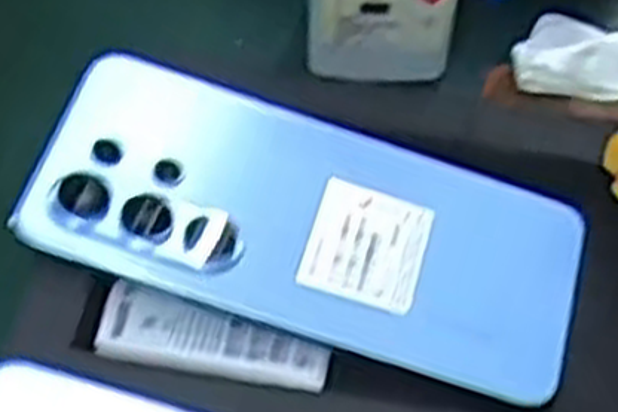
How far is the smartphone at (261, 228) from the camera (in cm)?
37.1
